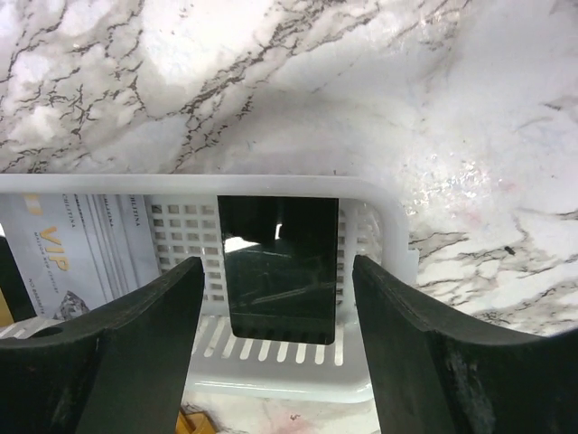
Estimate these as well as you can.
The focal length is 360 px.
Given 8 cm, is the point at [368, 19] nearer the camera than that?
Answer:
no
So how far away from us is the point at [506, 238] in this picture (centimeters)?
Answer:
roughly 16.6 cm
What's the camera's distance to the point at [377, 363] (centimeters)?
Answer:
roughly 10.8 cm
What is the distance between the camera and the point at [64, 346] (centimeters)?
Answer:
roughly 6.1 cm
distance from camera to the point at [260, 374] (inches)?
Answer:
roughly 6.9 in
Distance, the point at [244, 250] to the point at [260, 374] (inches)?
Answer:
roughly 2.5 in
